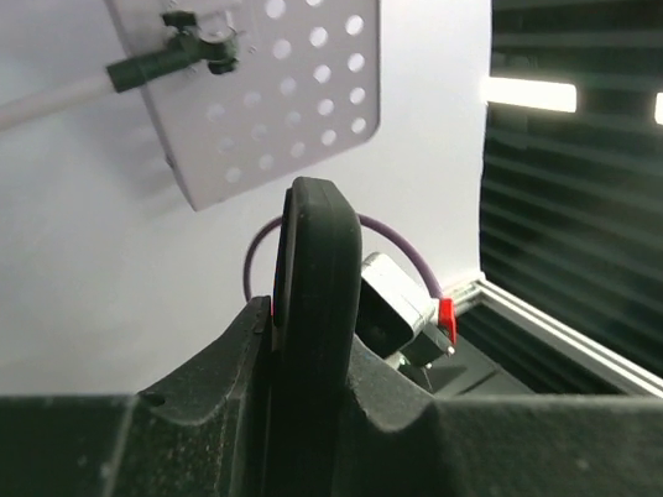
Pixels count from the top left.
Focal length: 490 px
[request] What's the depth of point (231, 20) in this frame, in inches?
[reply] approx. 18.2 in
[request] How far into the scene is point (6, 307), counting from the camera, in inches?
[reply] approx. 23.9 in
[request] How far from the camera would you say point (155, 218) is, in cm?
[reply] approx. 64.7 cm
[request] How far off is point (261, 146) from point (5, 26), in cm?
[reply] approx. 30.3 cm
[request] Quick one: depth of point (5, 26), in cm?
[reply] approx. 50.0 cm
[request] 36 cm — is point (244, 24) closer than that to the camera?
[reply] no
